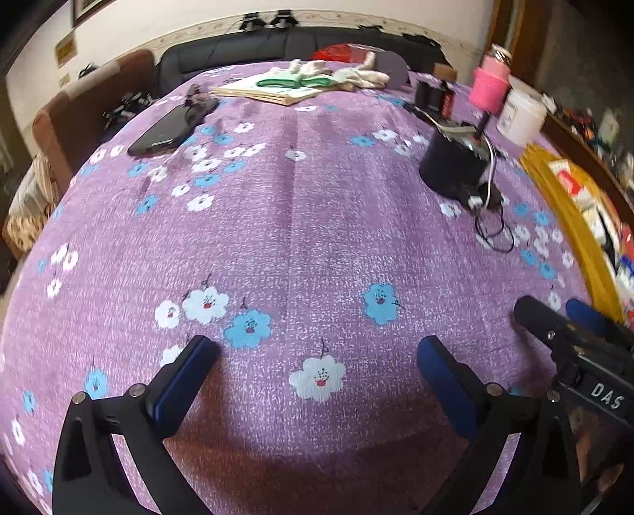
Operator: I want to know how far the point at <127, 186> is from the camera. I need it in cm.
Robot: About 17.6 cm.
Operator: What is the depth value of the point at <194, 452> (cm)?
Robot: About 8.0 cm.
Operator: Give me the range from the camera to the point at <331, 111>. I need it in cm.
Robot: About 26.3 cm.
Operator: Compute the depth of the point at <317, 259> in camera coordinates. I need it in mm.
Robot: About 144 mm.
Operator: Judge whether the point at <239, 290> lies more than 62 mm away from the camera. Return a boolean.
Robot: True
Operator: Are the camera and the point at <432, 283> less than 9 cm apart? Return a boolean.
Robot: False
